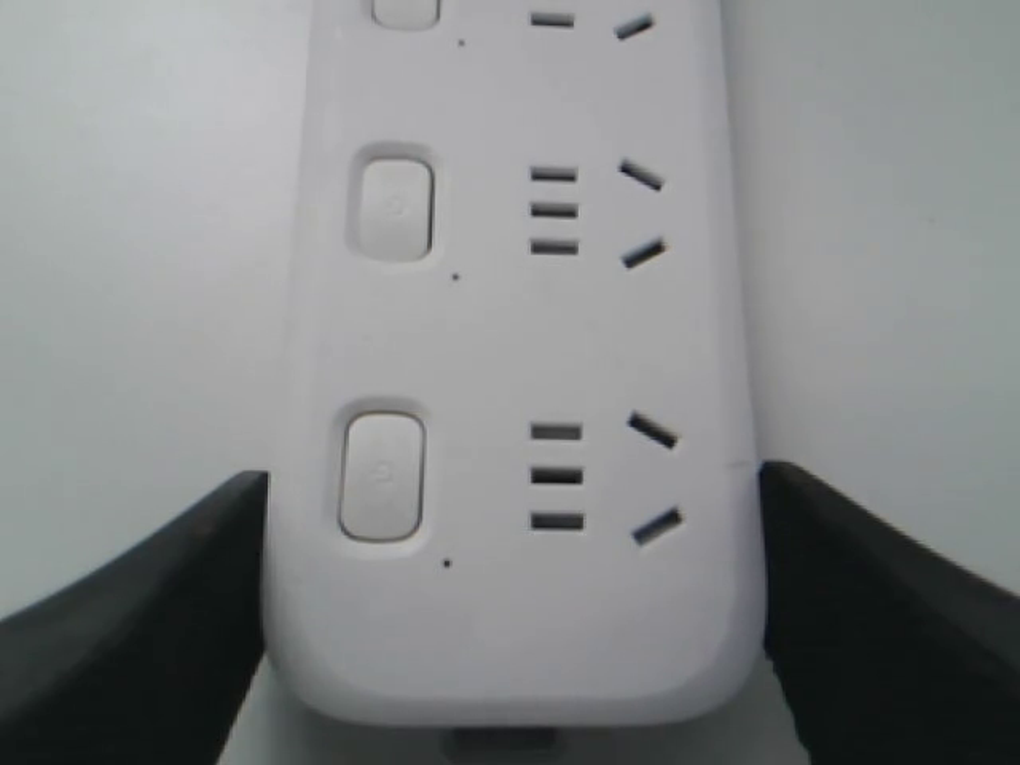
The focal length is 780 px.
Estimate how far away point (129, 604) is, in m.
0.08
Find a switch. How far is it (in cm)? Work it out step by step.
Pixel: (384, 455)
Opposite edges: (378, 541), (385, 412)
Span in the image = √((385 - 378)² + (541 - 412)²) = 129 px
Actual span ≈ 1.7 cm
Distance from the camera = focal length × actual span / span in the image = 780 × 1.7 / 129 = 10.3 cm
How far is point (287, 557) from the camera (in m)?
0.10
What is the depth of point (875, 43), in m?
0.17
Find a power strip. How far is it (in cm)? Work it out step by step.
Pixel: (515, 541)
Opposite edges: (287, 362), (743, 362)
Span in the image = 743 - 287 = 456 px
Actual span ≈ 6.4 cm
Distance from the camera = focal length × actual span / span in the image = 780 × 6.4 / 456 = 10.9 cm
